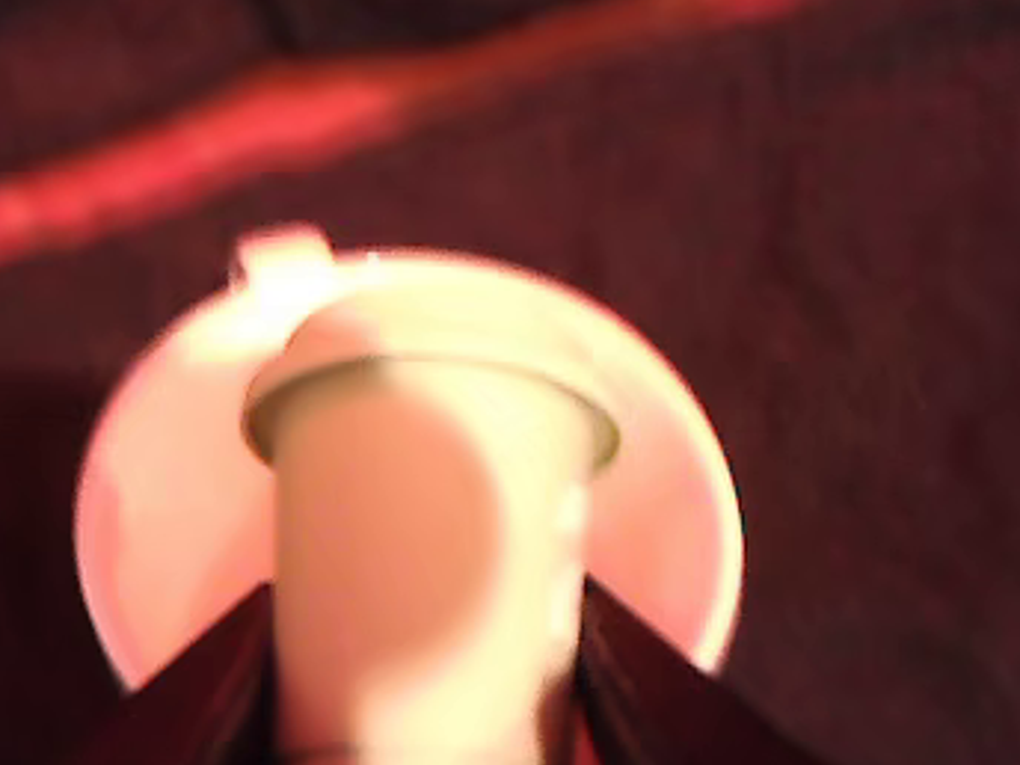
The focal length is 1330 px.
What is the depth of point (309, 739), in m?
0.104
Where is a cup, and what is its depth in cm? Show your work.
Pixel: (431, 425)
Opposite edges: (276, 536), (583, 568)
Span in pixels = √((583 - 276)² + (568 - 536)²) = 309 px
Physical span ≈ 2.6 cm
Depth = focal length · physical span / span in pixels = 1330 · 2.6 / 309 = 11.2 cm
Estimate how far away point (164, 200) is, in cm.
30.3
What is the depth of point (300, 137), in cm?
32.4
